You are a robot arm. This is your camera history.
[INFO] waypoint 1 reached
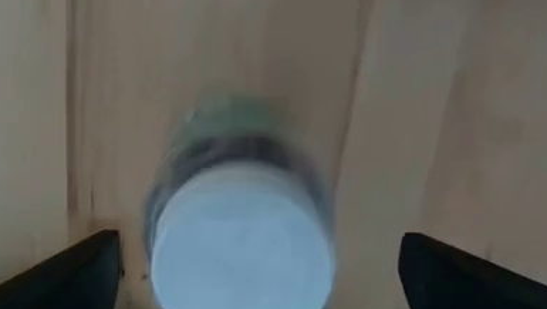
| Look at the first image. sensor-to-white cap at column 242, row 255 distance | 123 millimeters |
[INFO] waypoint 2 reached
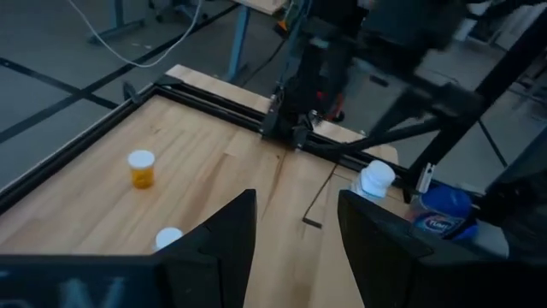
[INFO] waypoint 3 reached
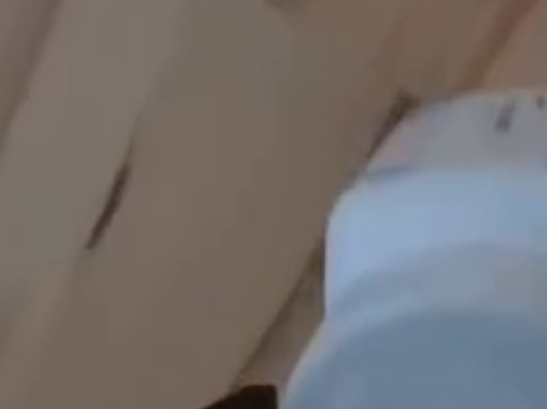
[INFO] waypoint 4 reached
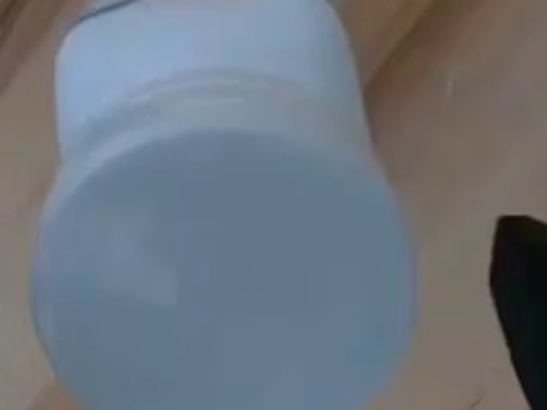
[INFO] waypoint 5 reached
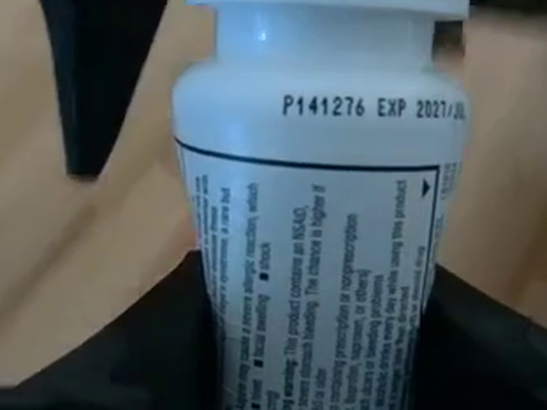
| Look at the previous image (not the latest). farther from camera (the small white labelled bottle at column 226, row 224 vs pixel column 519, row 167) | pixel column 519, row 167 |
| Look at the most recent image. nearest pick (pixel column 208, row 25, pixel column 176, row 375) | pixel column 176, row 375 |
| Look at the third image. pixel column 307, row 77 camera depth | 161 millimeters |
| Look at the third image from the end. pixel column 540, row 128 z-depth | 123 millimeters |
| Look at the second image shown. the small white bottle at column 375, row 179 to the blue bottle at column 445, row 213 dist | 108 millimeters |
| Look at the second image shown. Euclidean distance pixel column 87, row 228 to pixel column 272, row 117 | 482 millimeters |
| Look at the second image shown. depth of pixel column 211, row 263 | 55 millimeters |
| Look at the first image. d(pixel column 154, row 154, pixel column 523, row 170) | 195 millimeters |
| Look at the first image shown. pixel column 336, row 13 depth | 224 millimeters |
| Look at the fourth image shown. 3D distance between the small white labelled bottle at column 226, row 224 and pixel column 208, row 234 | 2 millimeters |
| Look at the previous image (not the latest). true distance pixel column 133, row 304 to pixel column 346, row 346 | 23 millimeters |
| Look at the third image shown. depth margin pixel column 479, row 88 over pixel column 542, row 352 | 74 millimeters |
